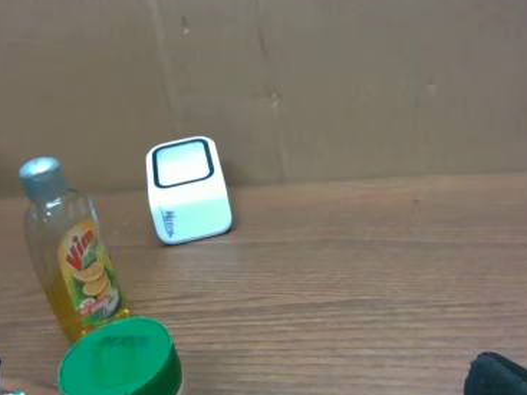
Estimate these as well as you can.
Do you know how far the fingertips are from the bottle at [71, 257]?
Approximately 12.1 inches.

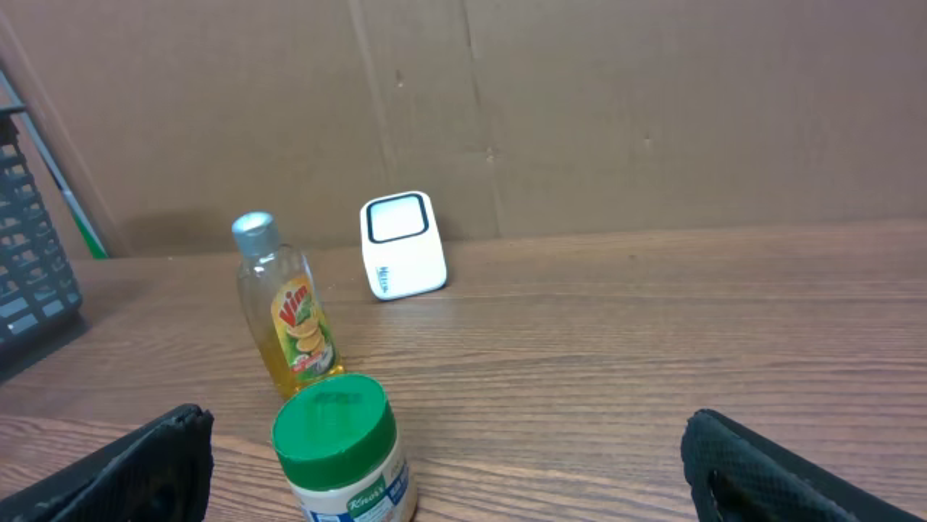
Do you know how far the fingertips are from the bottle at [281, 306]?
Approximately 12.1 inches.

